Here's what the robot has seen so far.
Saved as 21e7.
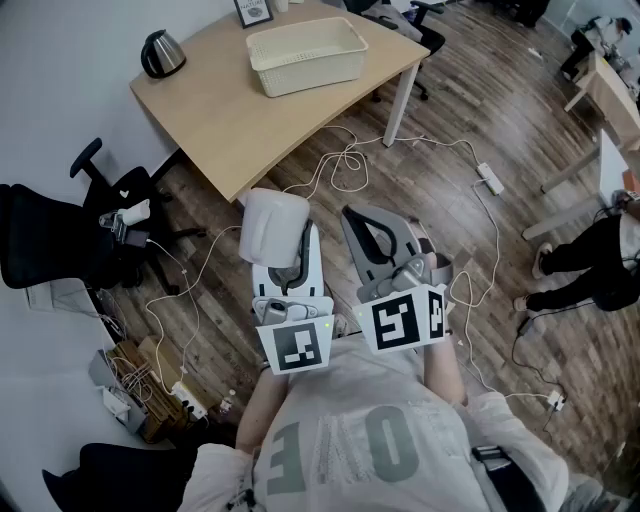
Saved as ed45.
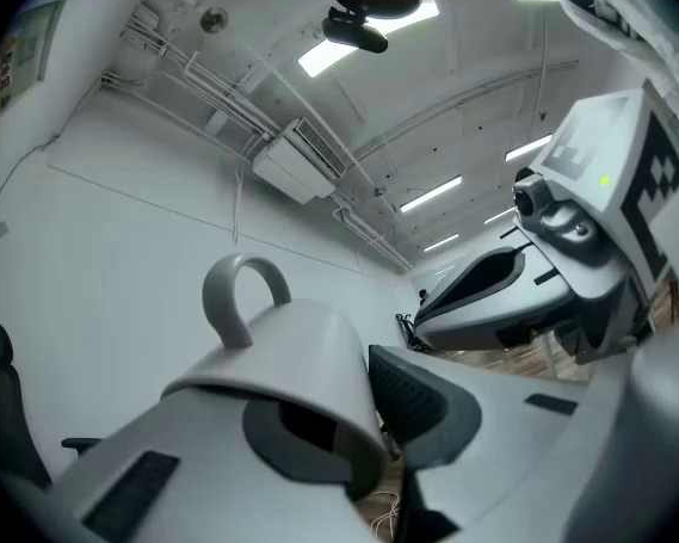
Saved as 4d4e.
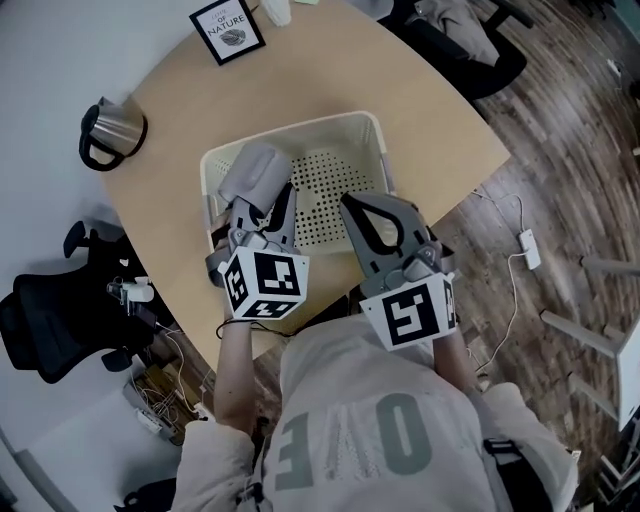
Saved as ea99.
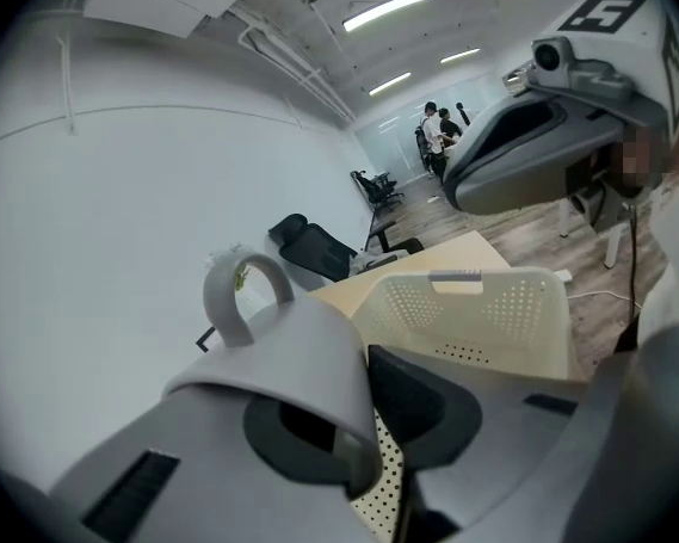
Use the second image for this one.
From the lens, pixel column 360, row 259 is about 4.0m away.
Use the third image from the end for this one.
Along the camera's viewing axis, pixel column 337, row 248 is 3.3m out.
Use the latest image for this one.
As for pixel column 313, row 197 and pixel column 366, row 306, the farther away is pixel column 313, row 197.
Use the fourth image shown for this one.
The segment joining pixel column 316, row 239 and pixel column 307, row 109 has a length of 2.8m.
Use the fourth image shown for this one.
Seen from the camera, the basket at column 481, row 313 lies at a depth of 0.2m.
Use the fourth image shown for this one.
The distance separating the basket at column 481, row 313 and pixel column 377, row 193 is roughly 4.0m.
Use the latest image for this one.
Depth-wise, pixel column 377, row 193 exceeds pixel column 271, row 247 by 2.6m.
